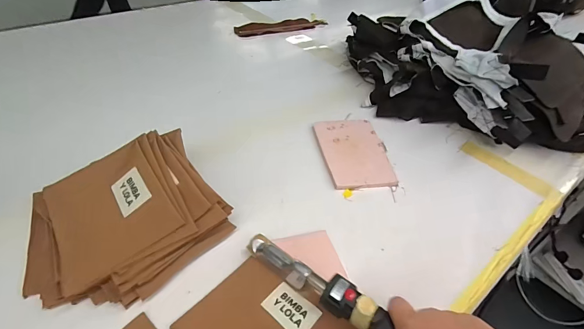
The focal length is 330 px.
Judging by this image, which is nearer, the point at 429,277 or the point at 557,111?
the point at 429,277

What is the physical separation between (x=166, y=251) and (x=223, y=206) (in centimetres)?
8.7

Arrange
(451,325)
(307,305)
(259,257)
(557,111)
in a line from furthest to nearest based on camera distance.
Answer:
(557,111), (259,257), (307,305), (451,325)

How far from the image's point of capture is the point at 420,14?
27.29 inches

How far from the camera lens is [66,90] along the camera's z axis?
1.056 m

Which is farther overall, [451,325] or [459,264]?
[459,264]

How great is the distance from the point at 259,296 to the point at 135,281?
5.39 inches

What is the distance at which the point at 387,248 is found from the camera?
44.2 centimetres

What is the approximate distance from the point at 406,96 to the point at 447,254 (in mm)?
346

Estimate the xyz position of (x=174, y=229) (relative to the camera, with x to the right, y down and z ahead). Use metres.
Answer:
(-0.137, 0.076, 0.379)

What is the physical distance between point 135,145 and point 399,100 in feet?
1.647

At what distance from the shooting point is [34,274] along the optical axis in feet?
1.261

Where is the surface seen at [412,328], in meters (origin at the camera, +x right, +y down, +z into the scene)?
(0.108, 0.147, 0.290)

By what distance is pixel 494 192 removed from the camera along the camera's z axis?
1.725 feet

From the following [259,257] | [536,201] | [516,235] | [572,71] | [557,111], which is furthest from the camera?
[572,71]

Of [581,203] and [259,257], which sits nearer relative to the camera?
[259,257]

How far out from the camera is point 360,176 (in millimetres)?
529

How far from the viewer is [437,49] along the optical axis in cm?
63.6

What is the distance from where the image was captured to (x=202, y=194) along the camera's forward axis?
0.415 metres

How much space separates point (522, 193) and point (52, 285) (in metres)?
0.665

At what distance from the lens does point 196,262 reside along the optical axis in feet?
1.332

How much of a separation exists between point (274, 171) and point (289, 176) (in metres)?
0.029

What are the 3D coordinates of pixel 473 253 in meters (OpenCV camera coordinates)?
(0.245, 0.120, 0.439)
